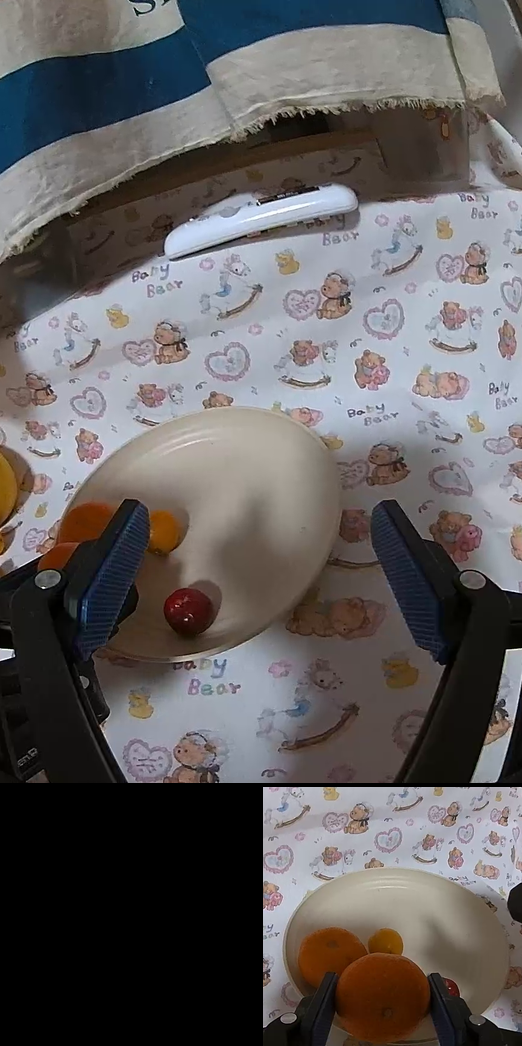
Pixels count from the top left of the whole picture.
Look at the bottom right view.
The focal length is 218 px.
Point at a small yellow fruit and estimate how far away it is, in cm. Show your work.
Location: (386, 941)
Edge pixels: (368, 939), (403, 942)
Size in pixels = sqrt((403 - 368)^2 + (942 - 939)^2) = 35 px
Actual size: about 2.7 cm
Distance from the camera = focal length * actual size / size in pixels = 218 * 2.7 / 35 = 16.8 cm
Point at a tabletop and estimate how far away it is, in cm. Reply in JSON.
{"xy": [382, 826], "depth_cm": 23.8}
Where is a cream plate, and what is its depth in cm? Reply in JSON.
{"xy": [417, 897], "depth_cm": 24.1}
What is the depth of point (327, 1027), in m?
0.085
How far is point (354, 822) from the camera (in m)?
0.222
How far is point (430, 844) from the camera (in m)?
0.281
